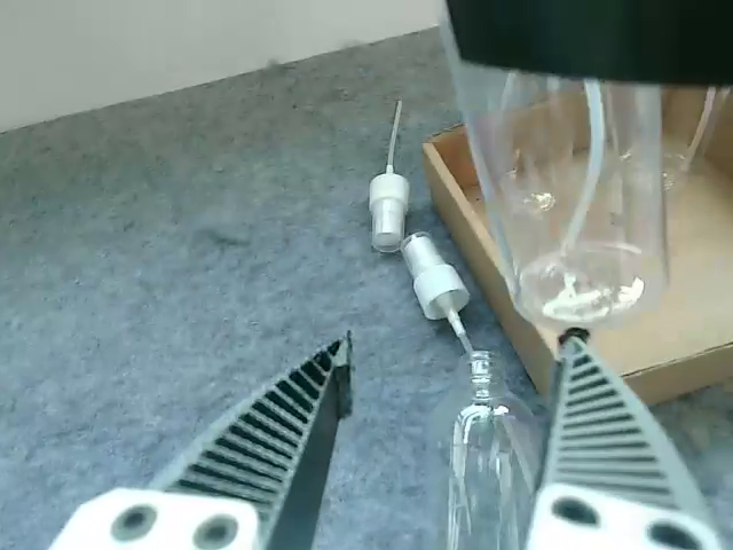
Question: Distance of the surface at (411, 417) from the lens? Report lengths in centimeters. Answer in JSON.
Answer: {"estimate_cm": 21.9}

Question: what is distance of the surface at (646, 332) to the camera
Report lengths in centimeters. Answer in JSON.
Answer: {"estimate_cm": 22.4}

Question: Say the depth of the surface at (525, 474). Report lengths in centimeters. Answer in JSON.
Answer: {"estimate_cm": 19.8}

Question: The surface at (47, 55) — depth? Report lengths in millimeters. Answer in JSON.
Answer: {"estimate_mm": 392}

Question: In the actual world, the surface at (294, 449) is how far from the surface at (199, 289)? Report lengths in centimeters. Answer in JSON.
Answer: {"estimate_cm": 20.9}

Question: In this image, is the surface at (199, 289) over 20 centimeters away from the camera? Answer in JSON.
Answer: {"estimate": true}

